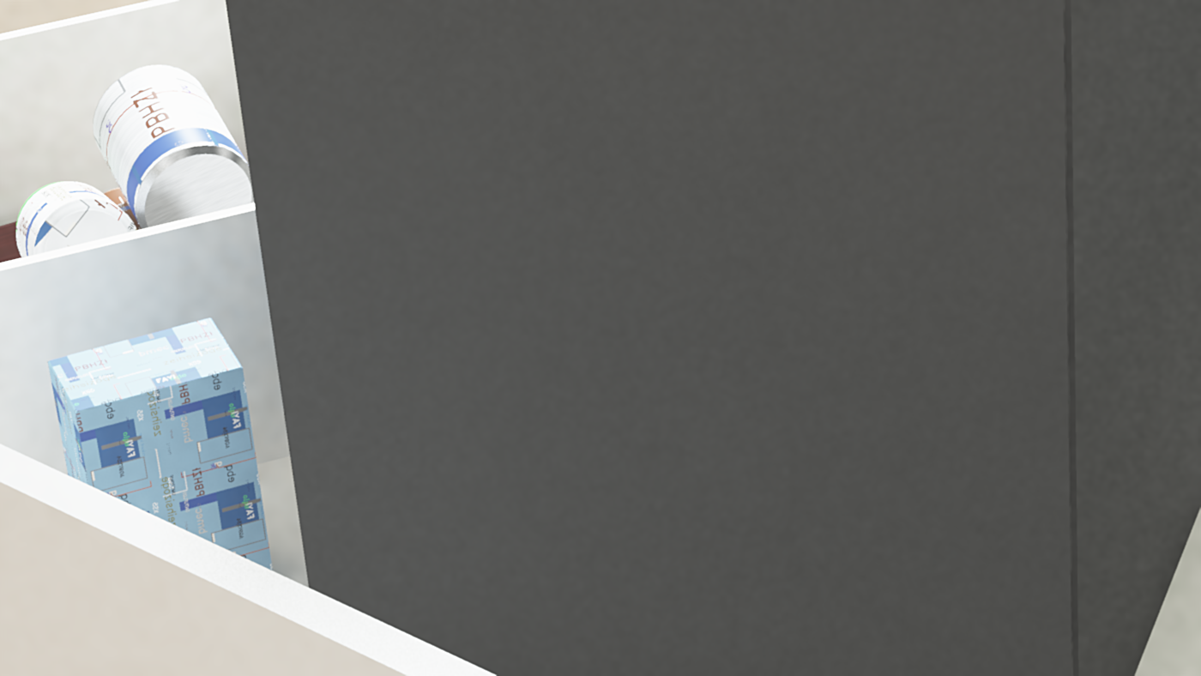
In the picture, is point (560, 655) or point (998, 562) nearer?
point (998, 562)

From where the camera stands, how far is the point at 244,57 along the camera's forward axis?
5.967 feet

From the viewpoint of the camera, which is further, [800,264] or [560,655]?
[560,655]

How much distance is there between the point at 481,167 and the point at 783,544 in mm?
245

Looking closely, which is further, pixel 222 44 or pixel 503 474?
pixel 222 44

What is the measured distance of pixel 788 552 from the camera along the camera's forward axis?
1861mm

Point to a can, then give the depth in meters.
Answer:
[169, 147], 2.199 meters

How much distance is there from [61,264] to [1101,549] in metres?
0.632

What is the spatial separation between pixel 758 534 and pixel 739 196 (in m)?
0.194

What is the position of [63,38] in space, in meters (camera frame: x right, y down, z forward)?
(-0.343, -0.191, 2.374)

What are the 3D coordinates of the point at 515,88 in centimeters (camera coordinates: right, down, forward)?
(-4.1, -11.9, 177.3)

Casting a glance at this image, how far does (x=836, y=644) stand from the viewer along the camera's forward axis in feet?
6.169

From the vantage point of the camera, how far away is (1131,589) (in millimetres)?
1944

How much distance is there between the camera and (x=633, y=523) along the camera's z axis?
6.186ft

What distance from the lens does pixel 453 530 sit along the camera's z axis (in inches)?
75.96

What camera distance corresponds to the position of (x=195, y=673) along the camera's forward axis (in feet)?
5.140

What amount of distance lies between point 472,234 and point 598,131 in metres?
0.097

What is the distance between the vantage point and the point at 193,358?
203.0 centimetres
